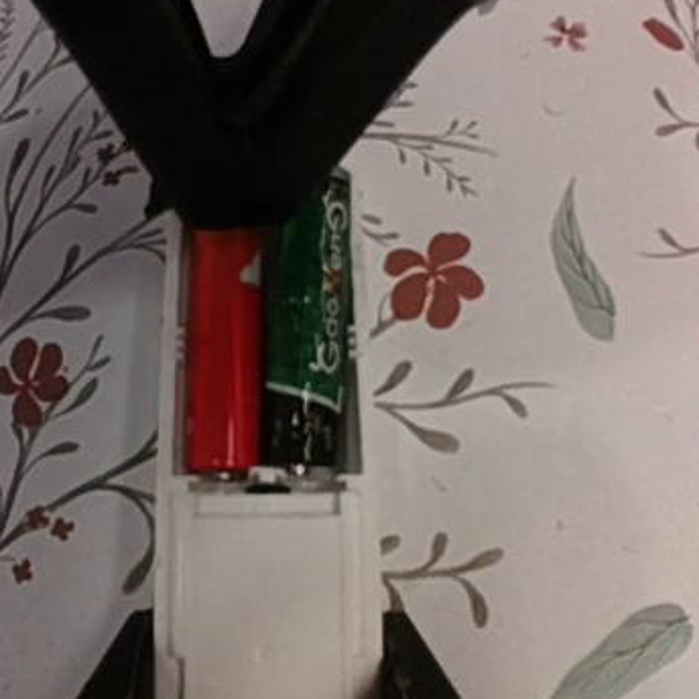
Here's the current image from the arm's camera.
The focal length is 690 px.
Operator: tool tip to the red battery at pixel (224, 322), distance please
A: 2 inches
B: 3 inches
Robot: A
